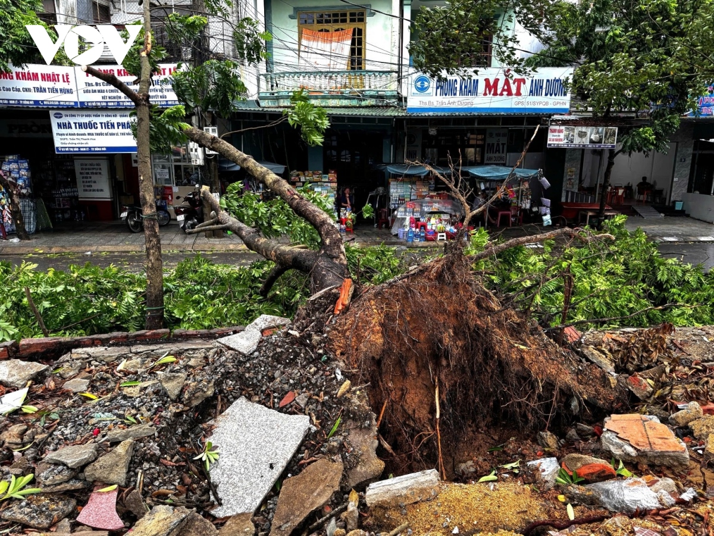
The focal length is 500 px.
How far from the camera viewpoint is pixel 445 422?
13.3 feet

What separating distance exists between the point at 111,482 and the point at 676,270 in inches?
304

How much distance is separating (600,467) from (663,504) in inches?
16.7

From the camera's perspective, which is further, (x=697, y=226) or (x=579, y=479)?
(x=697, y=226)

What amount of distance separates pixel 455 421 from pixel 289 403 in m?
1.40

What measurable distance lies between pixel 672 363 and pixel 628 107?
11.7 m

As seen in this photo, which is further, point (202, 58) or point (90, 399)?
point (202, 58)

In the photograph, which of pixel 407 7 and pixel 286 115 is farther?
pixel 407 7

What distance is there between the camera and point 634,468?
346 centimetres

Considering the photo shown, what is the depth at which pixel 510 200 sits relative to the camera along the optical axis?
53.5ft

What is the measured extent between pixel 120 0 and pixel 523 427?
1683 centimetres

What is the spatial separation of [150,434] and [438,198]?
1298cm

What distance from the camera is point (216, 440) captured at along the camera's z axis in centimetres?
343

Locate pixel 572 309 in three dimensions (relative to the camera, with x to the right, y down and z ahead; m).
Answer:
(2.76, 0.54, 6.39)

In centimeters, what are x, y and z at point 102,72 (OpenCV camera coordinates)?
(-245, -187, 479)

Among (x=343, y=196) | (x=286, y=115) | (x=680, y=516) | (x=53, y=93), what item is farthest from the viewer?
(x=343, y=196)

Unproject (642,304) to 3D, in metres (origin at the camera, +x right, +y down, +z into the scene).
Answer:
(3.85, 0.49, 6.72)

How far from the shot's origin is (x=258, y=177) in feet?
20.3

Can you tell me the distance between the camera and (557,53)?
1501 centimetres

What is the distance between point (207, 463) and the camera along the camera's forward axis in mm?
3289

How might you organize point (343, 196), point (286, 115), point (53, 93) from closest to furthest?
point (286, 115) → point (53, 93) → point (343, 196)

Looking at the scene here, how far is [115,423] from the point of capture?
11.5ft

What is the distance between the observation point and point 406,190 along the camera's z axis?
15.8m
